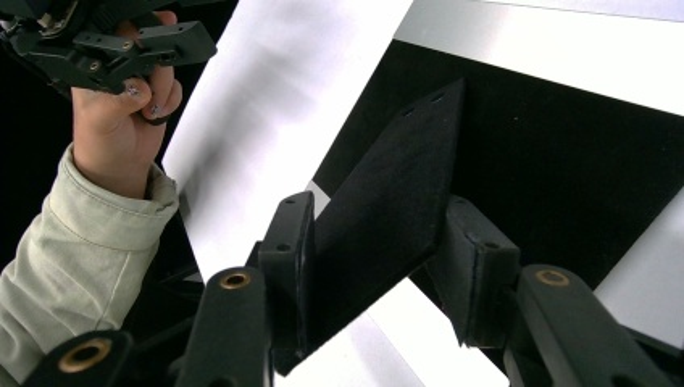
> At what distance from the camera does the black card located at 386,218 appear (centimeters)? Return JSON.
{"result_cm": 9.2}
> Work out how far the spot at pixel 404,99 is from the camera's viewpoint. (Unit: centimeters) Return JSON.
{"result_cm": 19.5}
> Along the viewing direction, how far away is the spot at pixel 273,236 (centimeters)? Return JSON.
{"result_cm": 8.0}
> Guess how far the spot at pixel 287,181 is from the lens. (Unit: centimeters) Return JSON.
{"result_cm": 25.7}
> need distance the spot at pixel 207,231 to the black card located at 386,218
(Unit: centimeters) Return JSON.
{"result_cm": 27.3}
